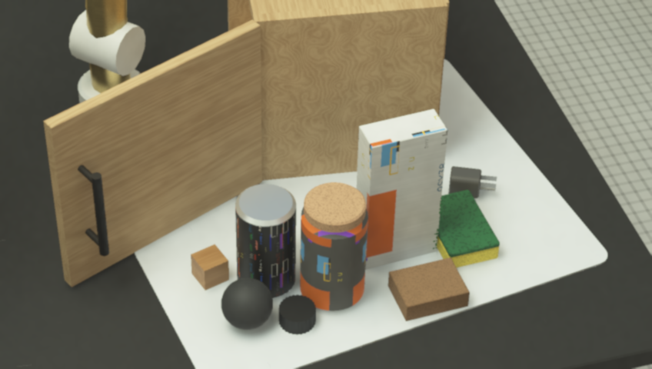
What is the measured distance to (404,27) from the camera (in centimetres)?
179.3

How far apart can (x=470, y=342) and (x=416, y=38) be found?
350 mm

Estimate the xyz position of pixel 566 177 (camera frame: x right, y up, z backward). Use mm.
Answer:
(293, 9, -1936)

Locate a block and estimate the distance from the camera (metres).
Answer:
[210, 267], 1.764 metres

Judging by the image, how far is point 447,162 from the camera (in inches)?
76.67

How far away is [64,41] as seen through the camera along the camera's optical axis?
2.112 meters

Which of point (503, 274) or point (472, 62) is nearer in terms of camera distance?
point (503, 274)

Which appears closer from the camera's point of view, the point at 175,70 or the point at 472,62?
the point at 175,70

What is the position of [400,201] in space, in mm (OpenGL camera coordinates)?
(82, -19, -1755)

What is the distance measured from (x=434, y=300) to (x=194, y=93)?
34.8 cm

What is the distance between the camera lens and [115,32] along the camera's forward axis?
75.58 inches

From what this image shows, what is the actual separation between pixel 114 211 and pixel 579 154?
1.941 ft

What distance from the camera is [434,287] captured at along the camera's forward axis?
1.758 m

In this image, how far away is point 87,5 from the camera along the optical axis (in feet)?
6.262

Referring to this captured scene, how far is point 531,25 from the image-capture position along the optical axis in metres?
3.626

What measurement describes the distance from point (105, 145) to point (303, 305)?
27.7 centimetres

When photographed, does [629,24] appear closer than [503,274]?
No

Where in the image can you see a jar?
(334, 246)

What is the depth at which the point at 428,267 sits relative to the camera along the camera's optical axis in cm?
178.1
